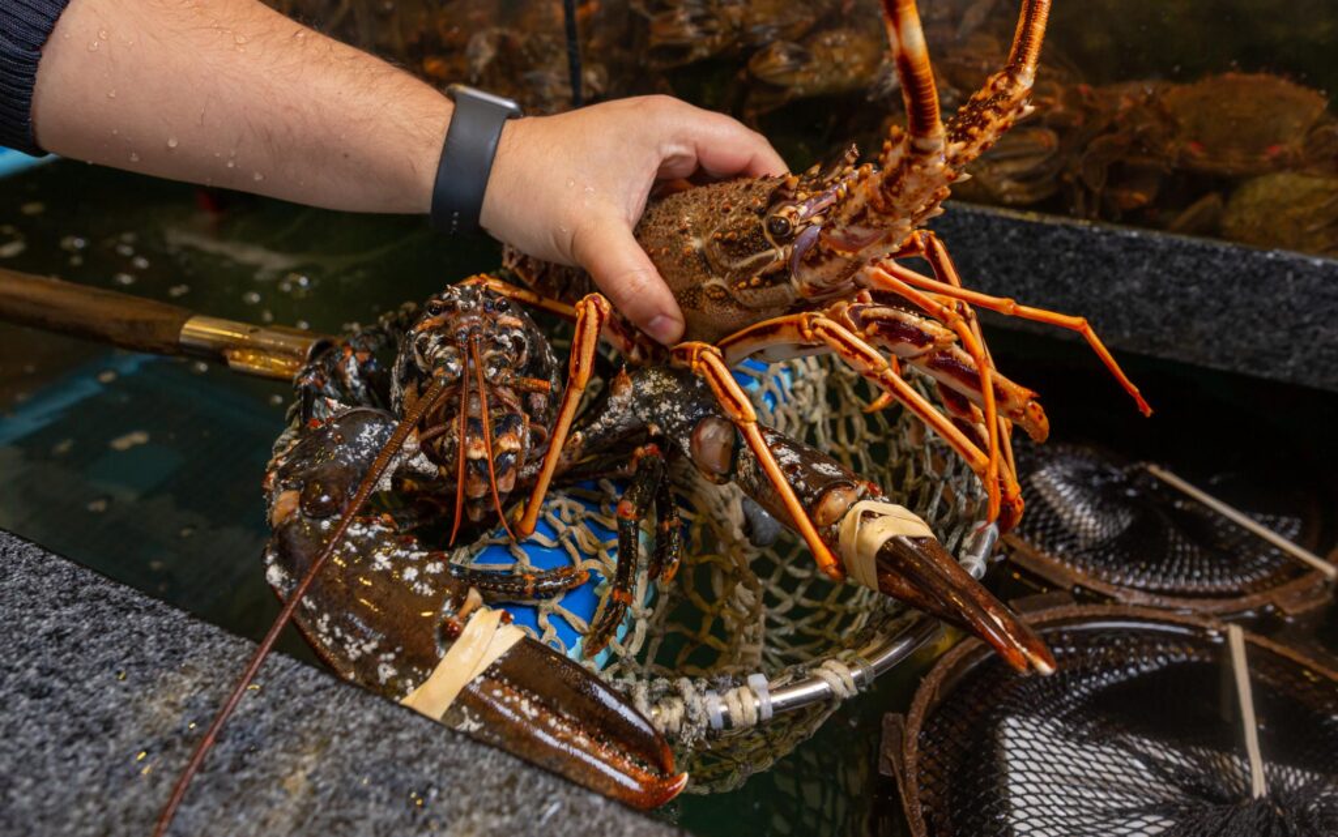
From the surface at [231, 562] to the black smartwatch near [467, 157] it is 0.293 metres.
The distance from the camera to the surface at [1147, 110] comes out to 0.697 metres.
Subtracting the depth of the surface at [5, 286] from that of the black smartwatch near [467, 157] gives -0.084 metres.
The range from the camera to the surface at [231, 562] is 0.620 metres.
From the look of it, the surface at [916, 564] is 0.377 metres from the camera.
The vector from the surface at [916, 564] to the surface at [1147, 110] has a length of 0.471 metres.
